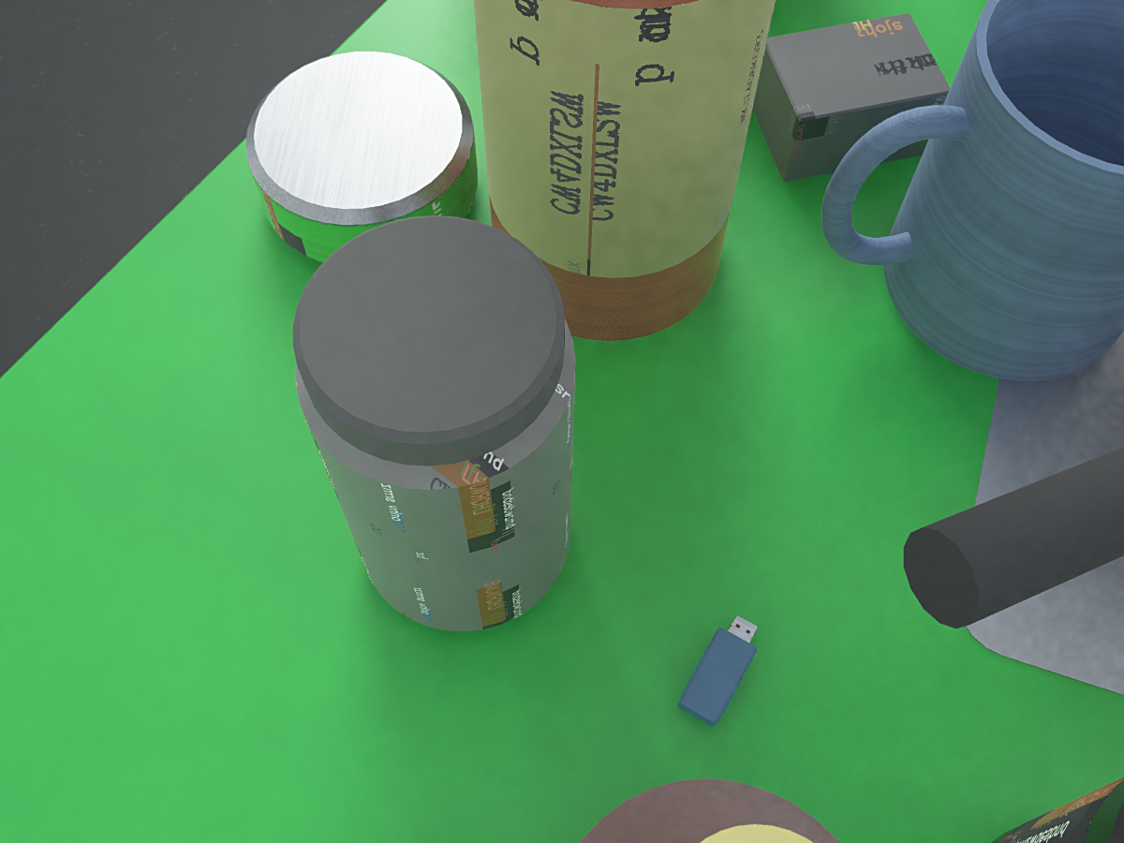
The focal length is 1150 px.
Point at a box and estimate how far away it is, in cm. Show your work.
Location: (842, 90)
Edge pixels: (758, 123), (928, 49)
Span in pixels = sqrt((928 - 758)**2 + (123 - 49)**2) = 185 px
Physical span ~ 7.0 cm
Distance = focal length * physical span / span in pixels = 1150 * 7.0 / 185 = 43.5 cm
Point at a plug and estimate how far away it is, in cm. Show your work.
Location: (719, 672)
Edge pixels: (695, 716), (747, 621)
Span in pixels = sqrt((747 - 695)**2 + (716 - 621)**2) = 108 px
Physical span ~ 3.6 cm
Distance = focal length * physical span / span in pixels = 1150 * 3.6 / 108 = 38.3 cm
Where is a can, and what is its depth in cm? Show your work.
Location: (360, 149)
Edge pixels: (255, 181), (470, 114)
Span in pixels = sqrt((470 - 255)**2 + (181 - 114)**2) = 225 px
Physical span ~ 8.3 cm
Distance = focal length * physical span / span in pixels = 1150 * 8.3 / 225 = 42.4 cm
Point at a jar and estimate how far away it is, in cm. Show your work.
Location: (443, 415)
Edge pixels: (311, 433), (573, 414)
Span in pixels = sqrt((573 - 311)**2 + (433 - 414)**2) = 263 px
Physical span ~ 6.4 cm
Distance = focal length * physical span / span in pixels = 1150 * 6.4 / 263 = 28.0 cm
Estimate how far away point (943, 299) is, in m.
0.400
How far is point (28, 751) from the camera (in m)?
0.352
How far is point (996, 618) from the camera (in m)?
0.373
